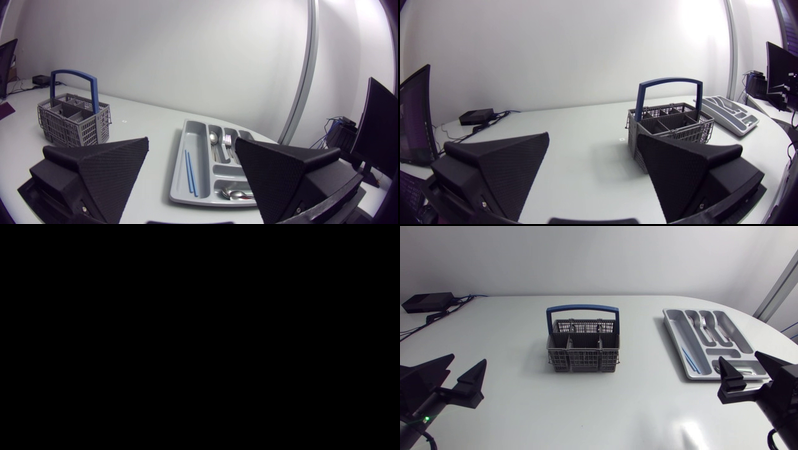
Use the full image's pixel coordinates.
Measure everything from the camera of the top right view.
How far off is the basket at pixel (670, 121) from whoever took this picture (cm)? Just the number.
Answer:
34.6
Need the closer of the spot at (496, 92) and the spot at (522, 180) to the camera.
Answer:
spot at (522, 180)
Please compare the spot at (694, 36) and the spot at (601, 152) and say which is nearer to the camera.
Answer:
spot at (601, 152)
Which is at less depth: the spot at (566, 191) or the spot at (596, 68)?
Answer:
spot at (566, 191)
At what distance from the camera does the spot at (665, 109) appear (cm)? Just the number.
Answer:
40.9
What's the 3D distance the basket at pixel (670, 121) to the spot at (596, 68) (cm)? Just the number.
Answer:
51.8
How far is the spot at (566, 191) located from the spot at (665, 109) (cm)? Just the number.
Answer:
36.7
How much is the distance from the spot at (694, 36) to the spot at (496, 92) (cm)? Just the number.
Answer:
141.8
